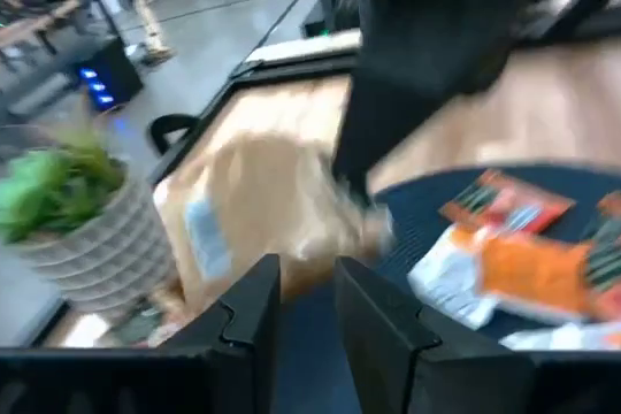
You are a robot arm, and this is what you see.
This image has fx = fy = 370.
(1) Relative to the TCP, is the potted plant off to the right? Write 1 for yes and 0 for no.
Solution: 0
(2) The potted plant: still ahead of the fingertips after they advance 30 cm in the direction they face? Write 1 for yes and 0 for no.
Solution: 0
